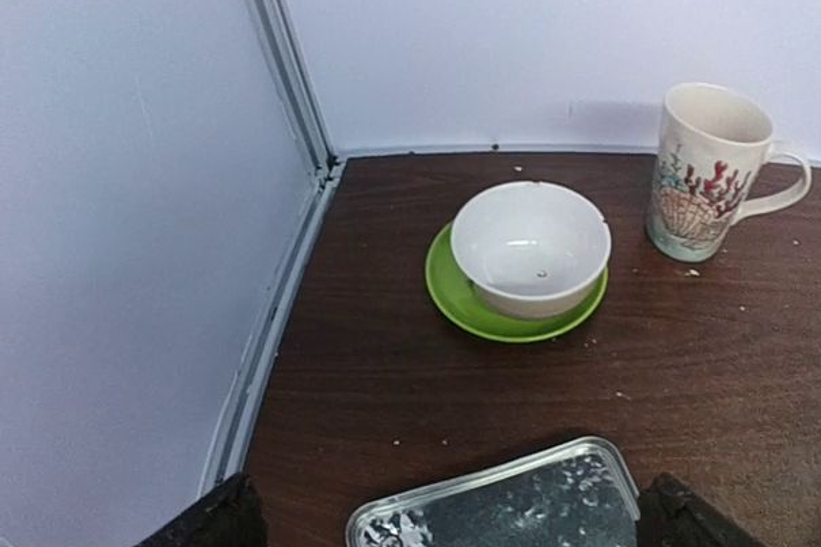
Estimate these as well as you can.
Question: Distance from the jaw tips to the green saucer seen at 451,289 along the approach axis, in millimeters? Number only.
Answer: 271

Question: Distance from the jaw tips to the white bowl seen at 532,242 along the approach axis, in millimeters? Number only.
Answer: 291

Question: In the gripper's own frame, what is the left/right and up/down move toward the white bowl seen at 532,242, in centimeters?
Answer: 7 to the right, 5 down

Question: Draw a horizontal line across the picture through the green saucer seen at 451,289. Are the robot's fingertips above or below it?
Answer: below

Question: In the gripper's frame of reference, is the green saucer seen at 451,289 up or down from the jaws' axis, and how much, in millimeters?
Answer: 82 down

